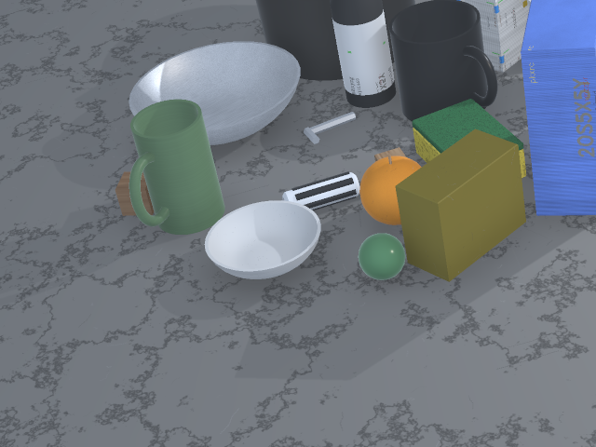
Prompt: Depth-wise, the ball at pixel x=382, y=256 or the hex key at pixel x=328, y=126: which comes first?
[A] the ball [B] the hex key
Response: [A]

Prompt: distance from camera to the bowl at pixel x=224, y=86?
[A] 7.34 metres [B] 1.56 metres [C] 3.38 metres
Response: [B]

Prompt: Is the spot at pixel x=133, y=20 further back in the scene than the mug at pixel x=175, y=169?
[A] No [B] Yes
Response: [B]

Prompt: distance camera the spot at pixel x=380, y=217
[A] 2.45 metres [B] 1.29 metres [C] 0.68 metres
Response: [B]

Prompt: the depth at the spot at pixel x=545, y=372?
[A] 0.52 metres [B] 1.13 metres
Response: [B]

